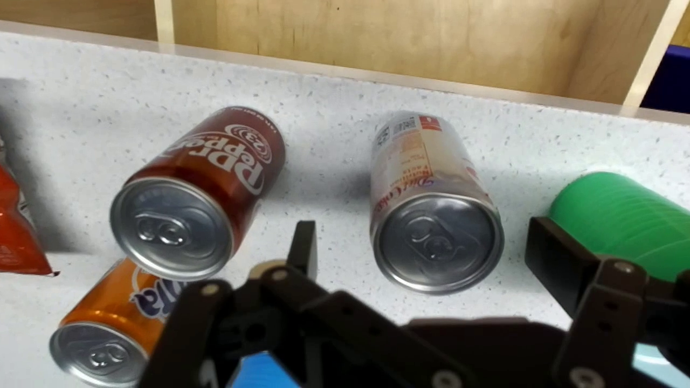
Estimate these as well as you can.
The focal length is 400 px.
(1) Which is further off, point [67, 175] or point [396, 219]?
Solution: Point [67, 175].
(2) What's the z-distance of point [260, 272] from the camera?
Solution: About 119 mm.
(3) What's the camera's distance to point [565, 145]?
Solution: About 252 mm.
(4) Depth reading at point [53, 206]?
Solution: About 299 mm.
